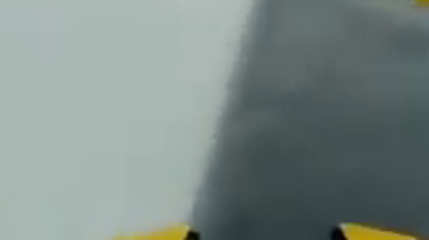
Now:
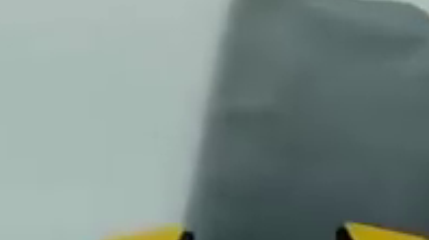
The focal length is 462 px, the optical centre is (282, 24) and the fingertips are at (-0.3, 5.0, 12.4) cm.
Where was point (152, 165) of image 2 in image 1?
[170, 144]
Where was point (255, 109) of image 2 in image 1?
[277, 94]
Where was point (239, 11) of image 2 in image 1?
out of view
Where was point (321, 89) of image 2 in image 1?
[344, 79]
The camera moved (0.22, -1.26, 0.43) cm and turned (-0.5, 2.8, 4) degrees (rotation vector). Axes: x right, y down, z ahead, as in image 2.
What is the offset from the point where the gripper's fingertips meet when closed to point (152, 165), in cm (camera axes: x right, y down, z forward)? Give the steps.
In image 1: (170, 144)
Lens distortion: too large to triangulate
Estimated depth ≈ 24.2 cm
Right of the camera ≈ -7.2 cm
Down from the camera ≈ 7.8 cm
Offset = (right, down, depth) - fingertips = (-7.2, 7.8, 24.2) - (-0.3, 5.0, 12.4) = (-6.9, 2.8, 11.8) cm
If I closed now, would that point be between the fingertips? no
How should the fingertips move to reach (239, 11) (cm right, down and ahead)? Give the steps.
In image 1: out of view, so can't triangulate
Estimated depth ≈ 35.5 cm
Right of the camera = (x - centre x) * depth / focal length = (239 - 282) * 35.5 / 462 = -3.3 cm
Down from the camera = (y - centre y) * depth / focal length = (11 - 24) * 35.5 / 462 = -1.0 cm
Offset = (right, down, depth) - fingertips = (-3.3, -1.0, 35.5) - (-0.3, 5.0, 12.4) = (-3.0, -6.0, 23.1) cm
If I closed now, would that point be between the fingertips? no
